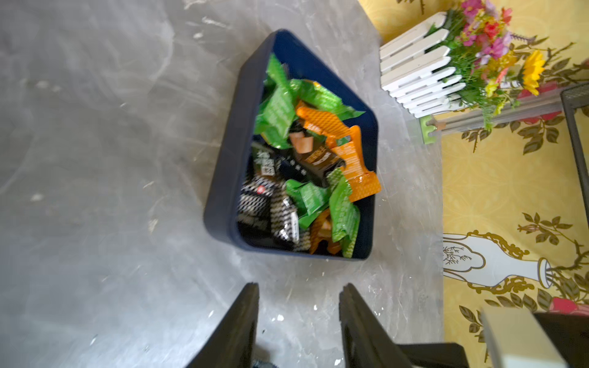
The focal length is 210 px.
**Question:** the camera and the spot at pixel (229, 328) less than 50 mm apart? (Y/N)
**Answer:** N

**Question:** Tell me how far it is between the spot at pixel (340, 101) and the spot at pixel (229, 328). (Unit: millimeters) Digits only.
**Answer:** 234

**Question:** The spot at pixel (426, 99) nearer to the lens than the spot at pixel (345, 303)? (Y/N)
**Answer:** N

